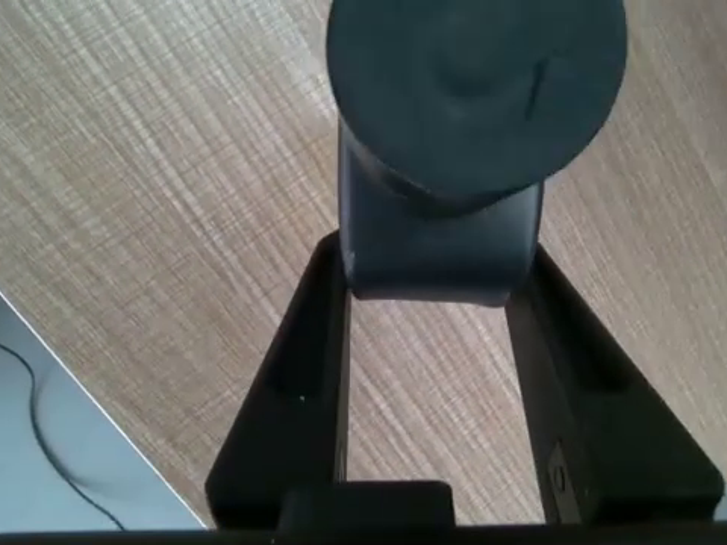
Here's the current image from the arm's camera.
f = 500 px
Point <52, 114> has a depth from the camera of 0.159 m.
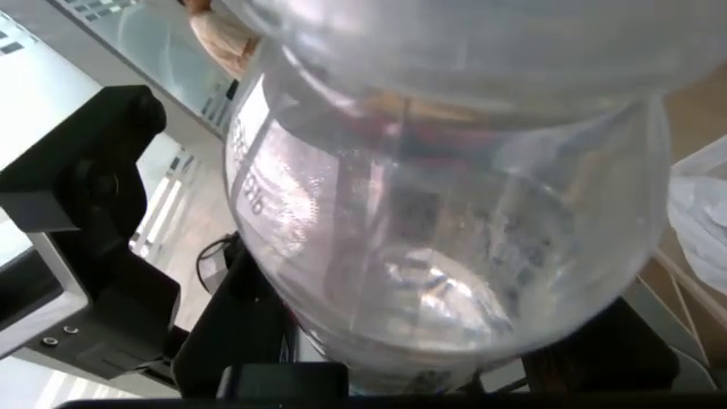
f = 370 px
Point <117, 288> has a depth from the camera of 0.245 m.
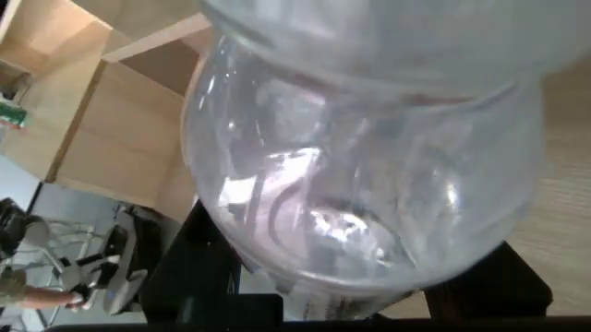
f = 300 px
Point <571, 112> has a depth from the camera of 0.335 m.
